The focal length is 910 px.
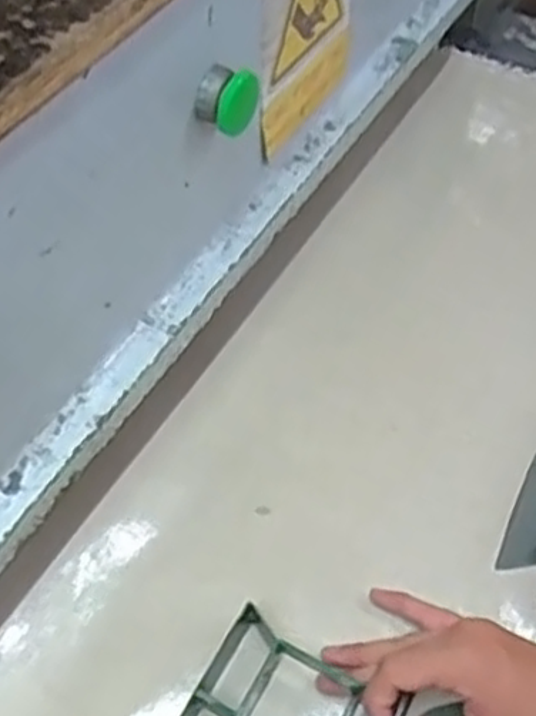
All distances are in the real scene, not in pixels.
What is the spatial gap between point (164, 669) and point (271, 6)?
41.7 centimetres

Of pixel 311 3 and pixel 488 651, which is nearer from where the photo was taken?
pixel 488 651

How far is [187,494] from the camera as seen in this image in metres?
0.632

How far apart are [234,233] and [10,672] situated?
32.5cm

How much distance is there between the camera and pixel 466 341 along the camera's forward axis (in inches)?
27.88

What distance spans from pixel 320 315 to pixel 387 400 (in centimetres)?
9.0

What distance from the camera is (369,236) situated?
2.512 feet

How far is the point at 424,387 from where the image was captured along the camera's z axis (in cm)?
68.5

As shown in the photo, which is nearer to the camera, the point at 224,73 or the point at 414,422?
the point at 224,73

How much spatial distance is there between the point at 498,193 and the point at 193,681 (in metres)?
0.506

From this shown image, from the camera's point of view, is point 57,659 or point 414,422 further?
point 414,422

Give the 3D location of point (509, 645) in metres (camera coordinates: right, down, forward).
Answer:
(0.136, 0.161, 0.506)

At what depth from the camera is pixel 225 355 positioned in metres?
0.691

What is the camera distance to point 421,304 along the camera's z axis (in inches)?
28.70

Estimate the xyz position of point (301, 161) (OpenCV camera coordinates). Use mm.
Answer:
(26, -150, 706)

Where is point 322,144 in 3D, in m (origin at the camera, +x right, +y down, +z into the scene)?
(0.043, -0.167, 0.723)

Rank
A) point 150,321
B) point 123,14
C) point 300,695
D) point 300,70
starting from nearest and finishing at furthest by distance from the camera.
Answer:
point 123,14 → point 300,695 → point 150,321 → point 300,70

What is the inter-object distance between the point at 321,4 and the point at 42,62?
29.7 centimetres

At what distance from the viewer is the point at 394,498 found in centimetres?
62.1

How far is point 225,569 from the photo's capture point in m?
0.600

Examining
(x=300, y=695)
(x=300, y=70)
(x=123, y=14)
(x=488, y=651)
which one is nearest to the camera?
(x=123, y=14)

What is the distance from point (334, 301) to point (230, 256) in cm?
11.8

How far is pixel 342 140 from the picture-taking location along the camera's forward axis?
740mm
